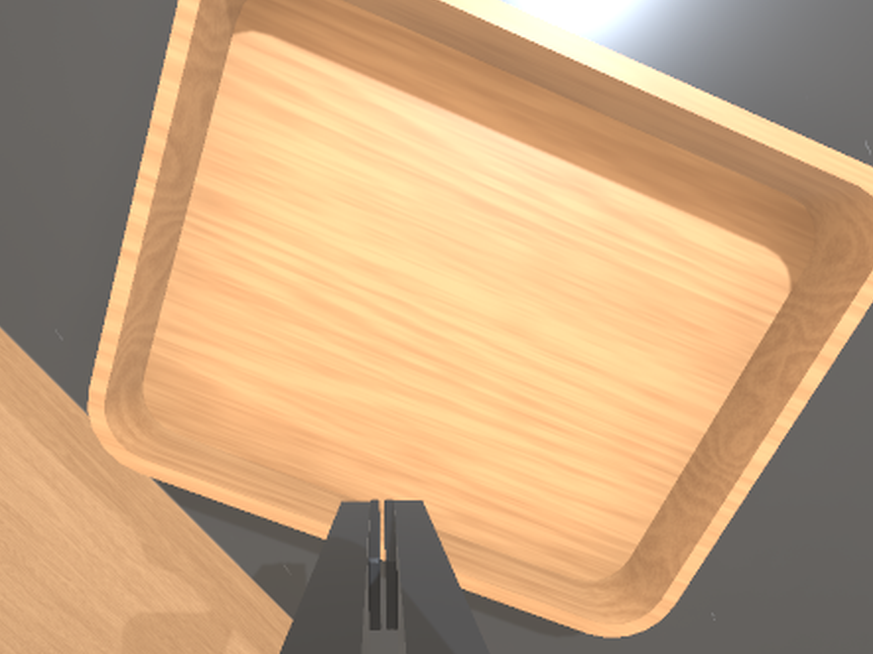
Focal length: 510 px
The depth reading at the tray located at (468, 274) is 8.7 in.
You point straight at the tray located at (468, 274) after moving 1.5 in right and 2.3 in up.
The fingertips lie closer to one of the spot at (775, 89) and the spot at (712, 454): the spot at (712, 454).
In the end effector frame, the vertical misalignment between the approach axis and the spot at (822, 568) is 3.4 in down.
